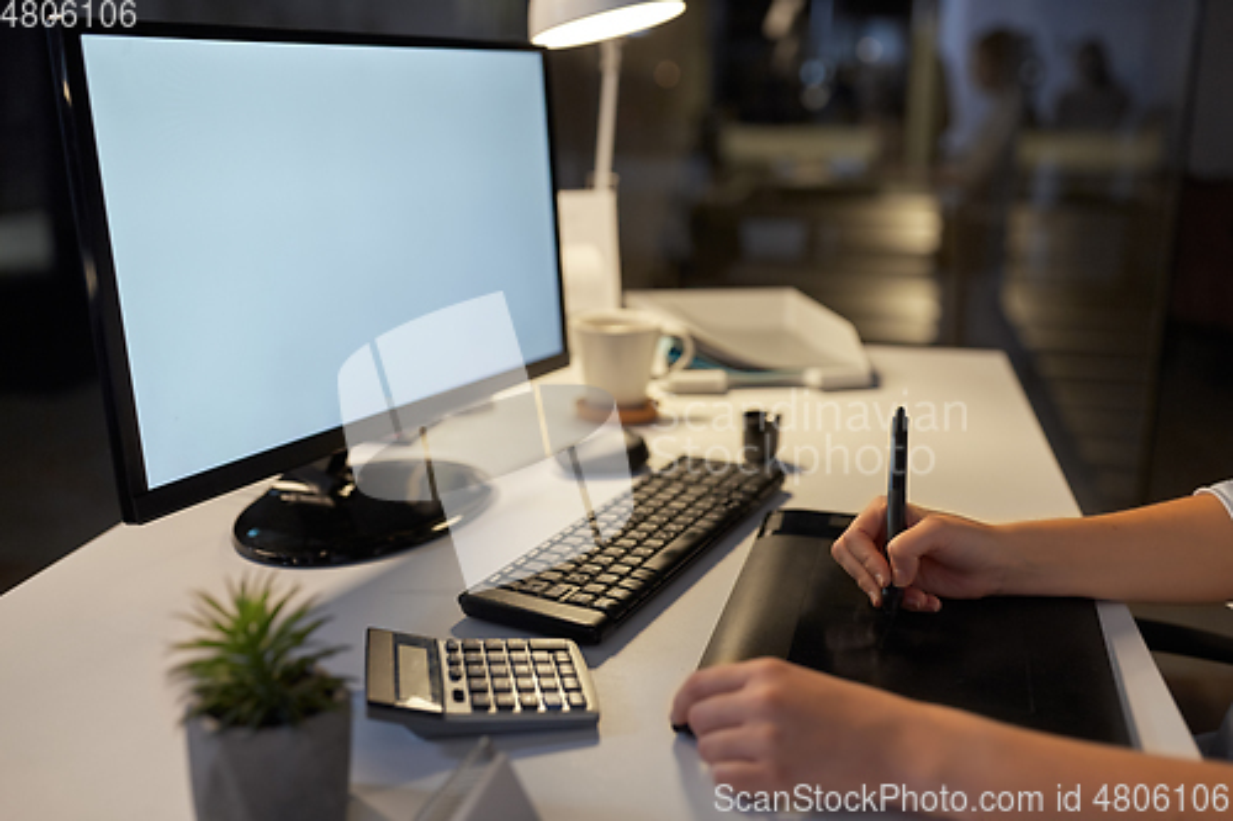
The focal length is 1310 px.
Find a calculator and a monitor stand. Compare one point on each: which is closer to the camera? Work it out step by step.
Calculator: pixel (477, 684), depth ≈ 85.4 cm
Monitor stand: pixel (351, 514), depth ≈ 115.4 cm
Compare the depths: 85.4 < 115.4
Closer to the camera: calculator
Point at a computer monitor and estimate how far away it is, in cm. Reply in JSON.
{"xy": [297, 252], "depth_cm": 105.1}
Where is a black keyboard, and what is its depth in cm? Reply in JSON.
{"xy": [622, 551], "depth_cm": 105.7}
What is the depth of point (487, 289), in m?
1.250
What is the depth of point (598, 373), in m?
1.503
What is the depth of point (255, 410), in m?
1.019
